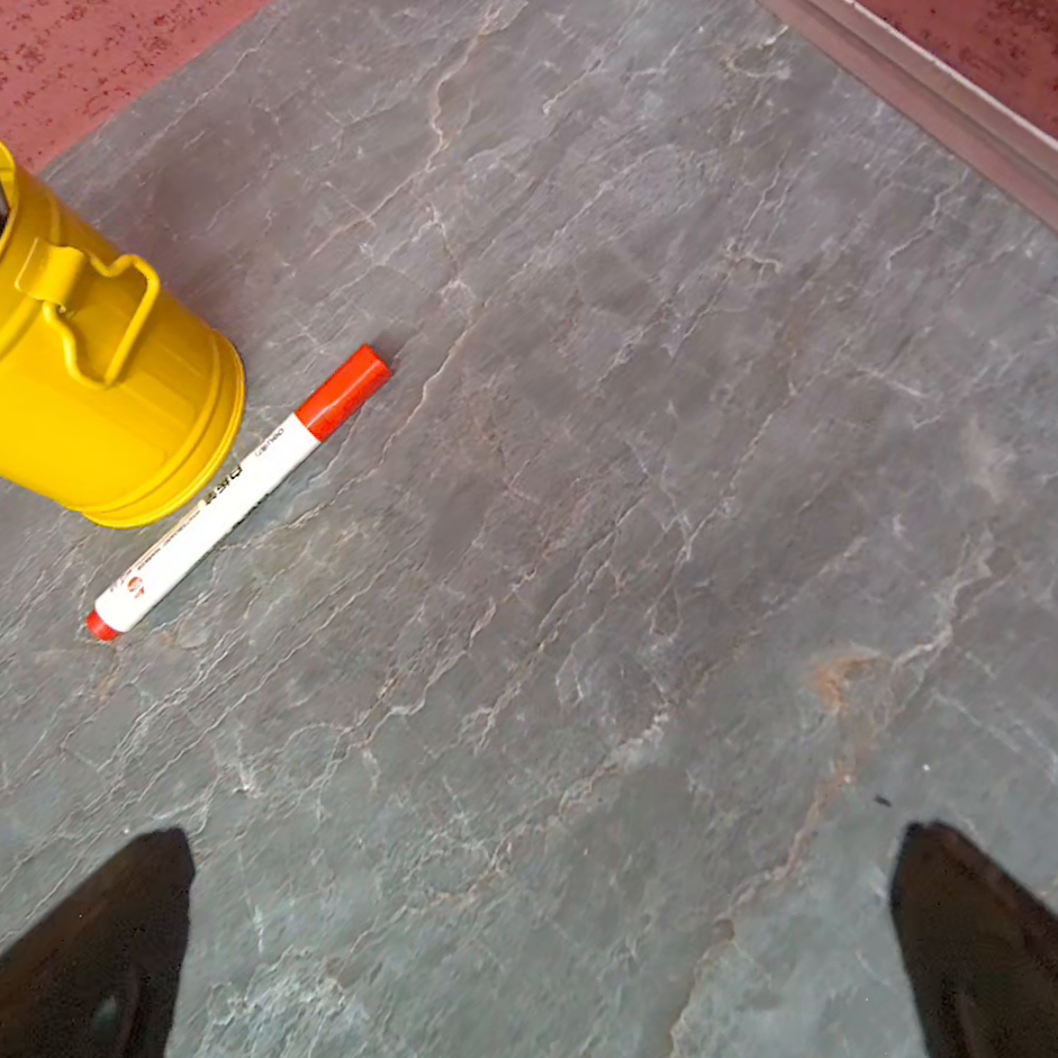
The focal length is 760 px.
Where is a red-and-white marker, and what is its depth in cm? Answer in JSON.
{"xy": [236, 491], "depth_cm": 29.0}
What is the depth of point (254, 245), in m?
0.366
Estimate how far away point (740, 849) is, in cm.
21.0
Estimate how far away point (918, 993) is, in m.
0.090
